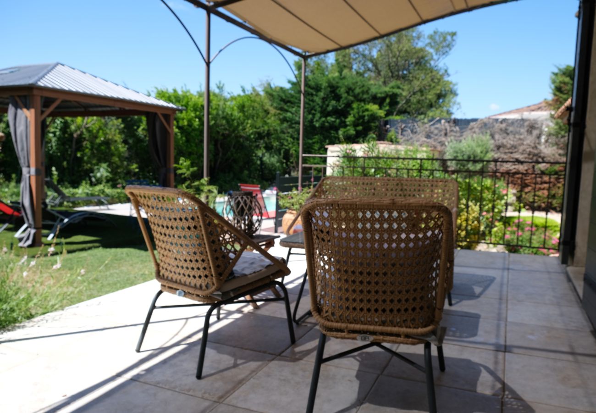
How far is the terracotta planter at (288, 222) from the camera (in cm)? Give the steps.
Edges: (292, 209), (292, 234)
True span ≈ 32.6 cm
Apparent span = 234 − 209 = 25 px
Focal length ≈ 470 px
Depth = focal length × true span / apparent span = 470 × 32.6 / 25 = 612.9 cm
